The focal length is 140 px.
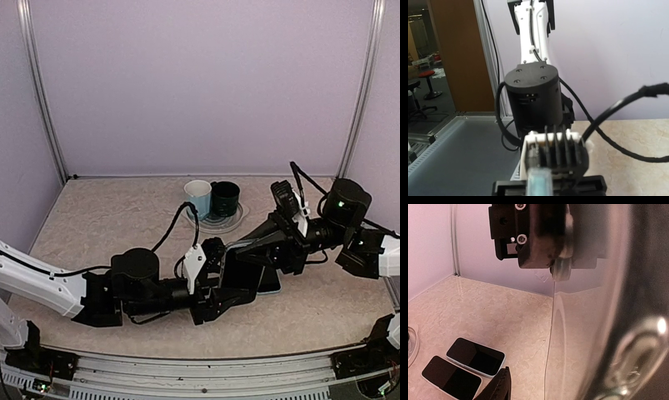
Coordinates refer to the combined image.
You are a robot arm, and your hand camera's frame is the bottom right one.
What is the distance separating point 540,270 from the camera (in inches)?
25.12

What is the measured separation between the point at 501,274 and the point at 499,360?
1.618 feet

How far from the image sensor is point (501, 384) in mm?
71

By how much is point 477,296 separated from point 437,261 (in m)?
0.347

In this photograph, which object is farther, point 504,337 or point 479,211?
point 479,211

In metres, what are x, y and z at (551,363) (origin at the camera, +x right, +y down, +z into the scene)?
(0.031, 0.147, 0.327)

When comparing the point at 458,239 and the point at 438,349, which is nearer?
the point at 438,349

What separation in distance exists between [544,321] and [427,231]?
2.209 feet

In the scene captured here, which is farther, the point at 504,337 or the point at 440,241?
the point at 440,241

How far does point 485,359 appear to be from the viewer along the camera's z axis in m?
0.308

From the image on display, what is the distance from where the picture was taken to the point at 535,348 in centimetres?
36.8

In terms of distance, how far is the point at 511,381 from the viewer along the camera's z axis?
0.280 m

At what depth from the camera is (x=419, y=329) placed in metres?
0.352

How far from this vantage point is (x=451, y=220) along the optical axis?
590 millimetres

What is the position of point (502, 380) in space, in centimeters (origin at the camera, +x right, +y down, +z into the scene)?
(-2.2, 4.6, 7.4)

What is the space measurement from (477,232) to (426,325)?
1.634 feet

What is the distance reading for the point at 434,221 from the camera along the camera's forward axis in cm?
49.5

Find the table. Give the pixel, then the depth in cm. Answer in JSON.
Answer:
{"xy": [510, 318], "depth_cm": 46.0}
